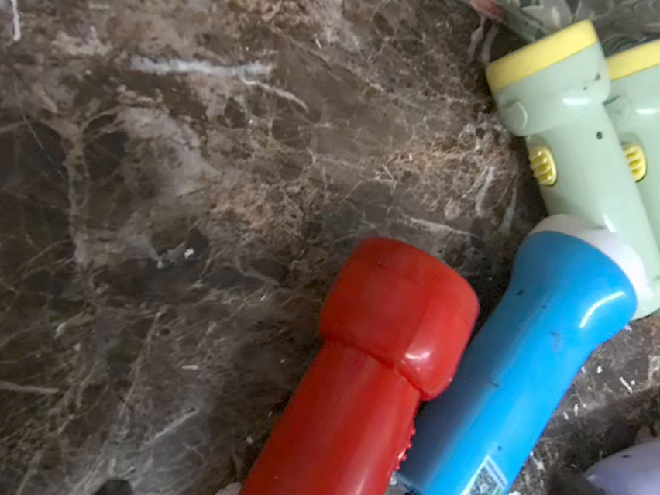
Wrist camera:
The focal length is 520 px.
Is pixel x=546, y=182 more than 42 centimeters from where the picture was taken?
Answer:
no
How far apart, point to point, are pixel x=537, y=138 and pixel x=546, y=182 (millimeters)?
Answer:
19 millimeters
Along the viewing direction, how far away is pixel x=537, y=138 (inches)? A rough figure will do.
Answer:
9 inches
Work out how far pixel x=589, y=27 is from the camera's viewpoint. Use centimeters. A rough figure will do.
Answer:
20 centimeters
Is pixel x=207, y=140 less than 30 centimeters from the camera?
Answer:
yes
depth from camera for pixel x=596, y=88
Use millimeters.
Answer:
203 millimeters
